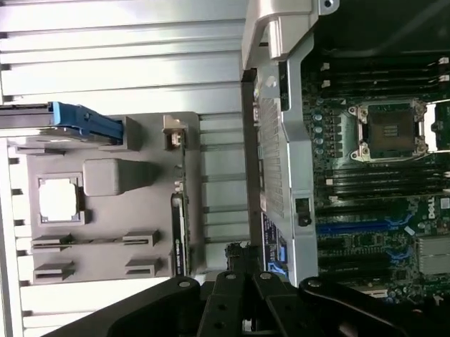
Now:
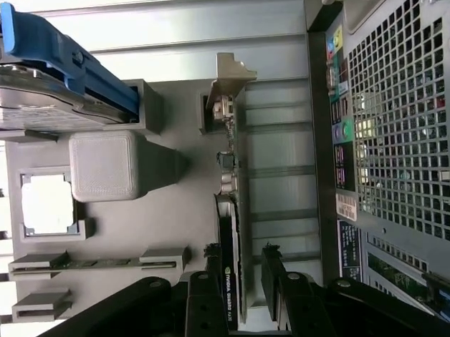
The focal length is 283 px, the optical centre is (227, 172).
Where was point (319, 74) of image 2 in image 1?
[249, 111]
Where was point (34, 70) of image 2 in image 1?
[65, 128]
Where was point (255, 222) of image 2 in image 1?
[206, 213]
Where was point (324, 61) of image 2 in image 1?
[252, 102]
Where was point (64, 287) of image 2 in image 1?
[68, 260]
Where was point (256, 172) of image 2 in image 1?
[206, 177]
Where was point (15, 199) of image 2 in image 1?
[34, 196]
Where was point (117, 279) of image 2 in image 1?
[107, 253]
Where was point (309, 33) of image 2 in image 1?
[242, 83]
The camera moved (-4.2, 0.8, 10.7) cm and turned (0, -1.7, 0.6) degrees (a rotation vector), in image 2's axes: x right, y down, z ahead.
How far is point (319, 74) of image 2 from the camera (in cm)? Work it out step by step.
Match in image 1: (249, 111)
Lens distortion: small
With the camera's turn undone = (249, 111) rotated by (0, 1.7, -0.6) degrees = (257, 111)
Shift in x = 257 - 319 = -62 px
Pixels from centre = 257 - 227 = 30 px
Depth = (focal length × move right - pixels from centre × move ahead) / shift = (283 × (-4.2) - 30 × 10.7) / (-62) = (-1188.6 - 321) / (-62) = -1509.6 / (-62) = 24.3 cm
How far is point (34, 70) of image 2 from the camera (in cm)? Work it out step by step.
Match in image 1: (65, 128)
Lens distortion: small
With the camera's turn undone = (65, 128) rotated by (0, 1.7, -0.6) degrees = (76, 130)
Shift in y = 130 - 70 = 60 px
Pixels from centre = 130 - 172 = -42 px
Depth = (focal length × move down - pixels from centre × move ahead) / shift = (283 × 0.8 - (-42) × 10.7) / 60 = (226.4 - (-449.4)) / 60 = 675.8 / 60 = 11.3 cm
